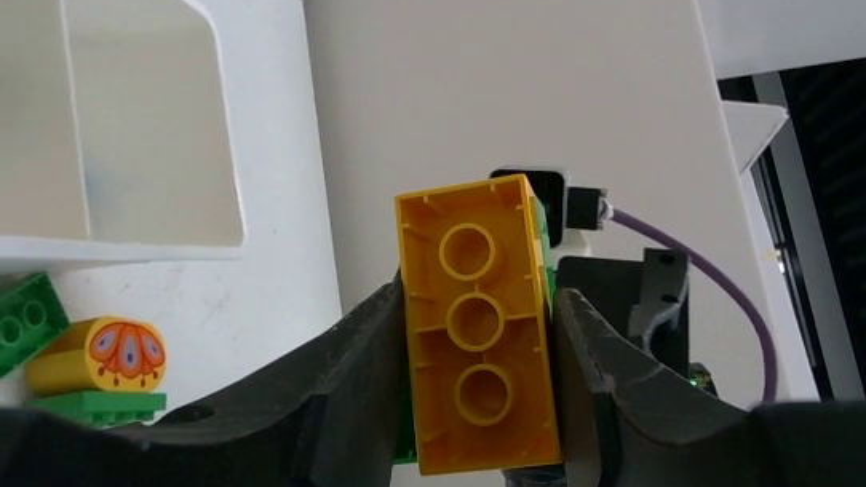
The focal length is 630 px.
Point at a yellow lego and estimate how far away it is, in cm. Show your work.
Location: (476, 297)
Opposite edges: (466, 185), (491, 468)
Apparent span = sqrt((491 - 466)^2 + (468 - 185)^2) = 284 px
Actual span: about 6.1 cm
Depth = focal length * actual span / apparent span = 630 * 6.1 / 284 = 13.5 cm
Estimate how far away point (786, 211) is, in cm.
393.8
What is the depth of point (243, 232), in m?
0.342
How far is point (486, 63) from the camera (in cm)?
86.4
